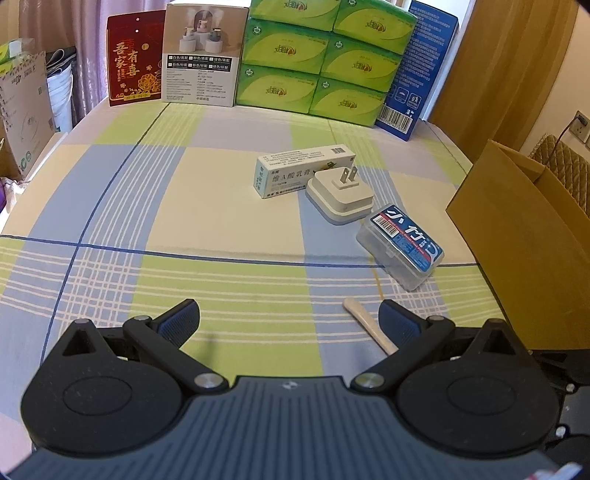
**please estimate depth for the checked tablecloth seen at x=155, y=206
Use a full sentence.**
By my estimate, the checked tablecloth seen at x=155, y=206 is 252 mm from the camera.

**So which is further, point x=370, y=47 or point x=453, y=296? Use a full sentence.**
Of point x=370, y=47 and point x=453, y=296, the one farther from the camera is point x=370, y=47.

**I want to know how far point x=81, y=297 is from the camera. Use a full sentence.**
The camera sees point x=81, y=297 at a depth of 173 mm.

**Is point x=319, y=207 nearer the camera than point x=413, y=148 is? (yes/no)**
Yes.

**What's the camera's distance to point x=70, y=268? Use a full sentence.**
Point x=70, y=268 lies at roughly 185 mm from the camera.

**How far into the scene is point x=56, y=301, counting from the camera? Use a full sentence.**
The camera is separated from point x=56, y=301 by 162 mm.

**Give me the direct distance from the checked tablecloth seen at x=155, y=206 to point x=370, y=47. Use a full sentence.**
The straight-line distance between the checked tablecloth seen at x=155, y=206 and point x=370, y=47 is 399 mm.

